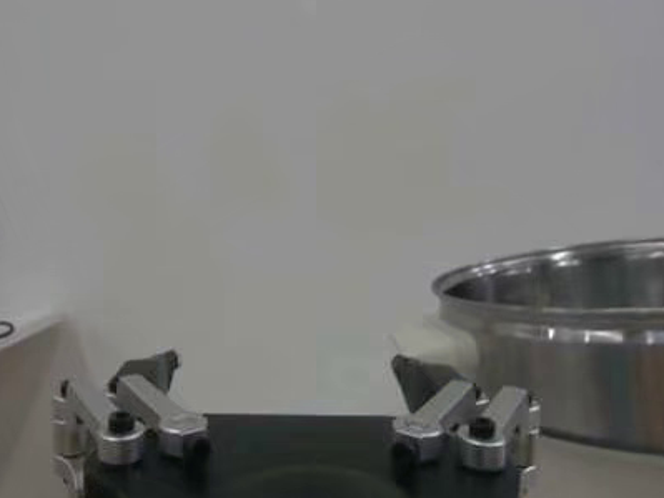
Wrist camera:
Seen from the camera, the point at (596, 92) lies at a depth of 70.6 cm.
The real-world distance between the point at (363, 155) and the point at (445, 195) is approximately 11.4 cm.
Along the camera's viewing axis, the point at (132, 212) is 70.0 cm out.
